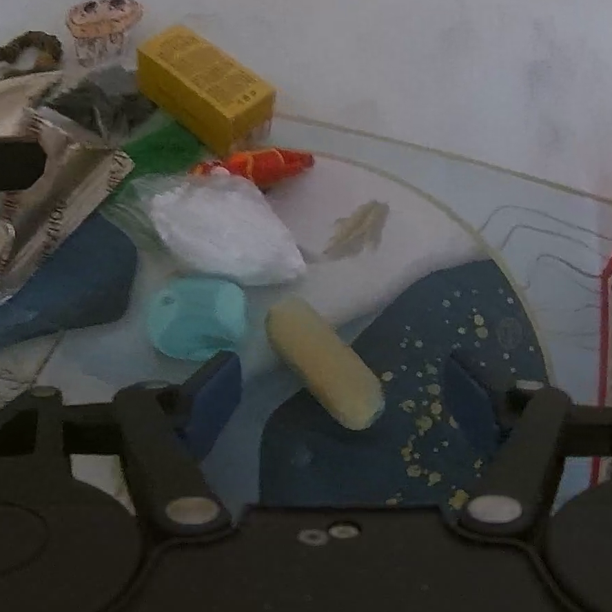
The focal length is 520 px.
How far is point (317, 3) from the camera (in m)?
0.331
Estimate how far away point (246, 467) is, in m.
0.161
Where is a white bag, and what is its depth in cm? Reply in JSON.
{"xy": [225, 224], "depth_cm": 19.0}
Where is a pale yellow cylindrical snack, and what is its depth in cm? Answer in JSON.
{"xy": [324, 368], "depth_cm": 15.9}
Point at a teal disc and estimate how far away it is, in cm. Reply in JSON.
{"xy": [197, 316], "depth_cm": 17.0}
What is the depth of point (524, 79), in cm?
28.6
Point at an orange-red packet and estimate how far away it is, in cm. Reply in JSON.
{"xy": [267, 165], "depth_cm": 21.5}
